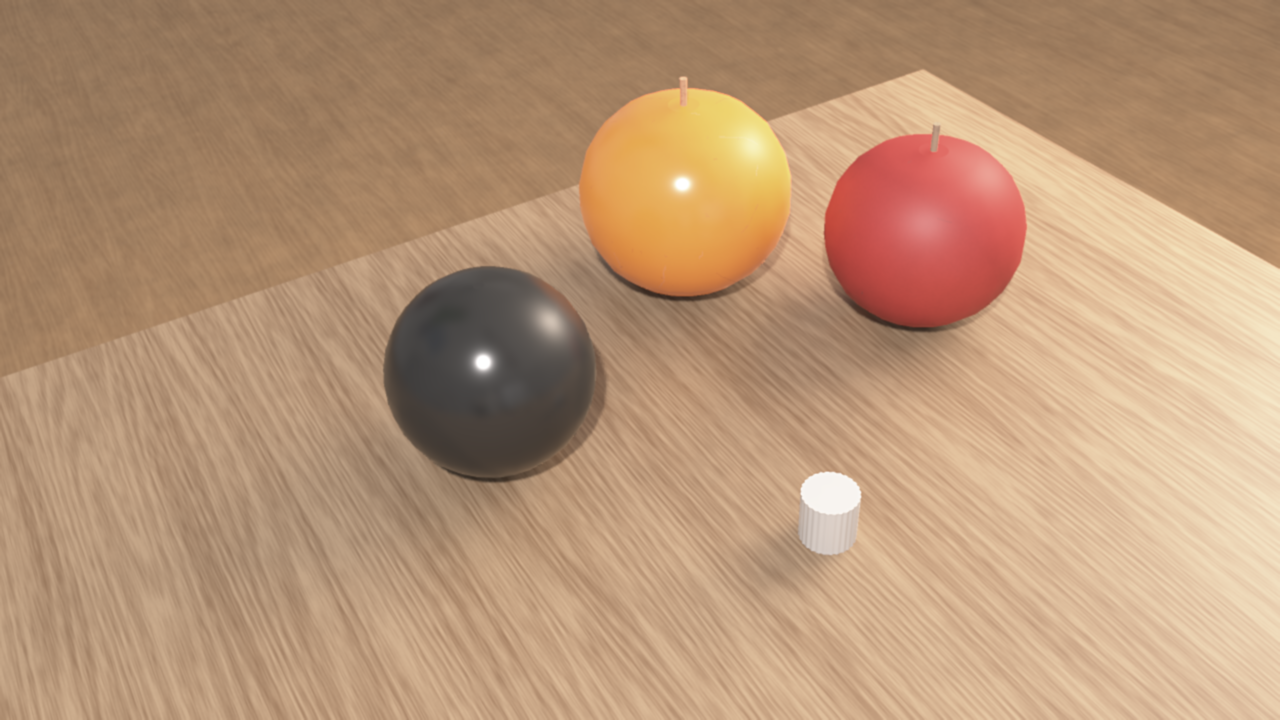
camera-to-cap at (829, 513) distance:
37 centimetres
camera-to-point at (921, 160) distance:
43 centimetres
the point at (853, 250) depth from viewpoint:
43 centimetres
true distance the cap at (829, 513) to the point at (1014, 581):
6 centimetres
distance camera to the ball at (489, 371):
36 centimetres
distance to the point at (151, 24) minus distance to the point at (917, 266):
192 centimetres
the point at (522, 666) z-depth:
35 centimetres
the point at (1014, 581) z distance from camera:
37 centimetres
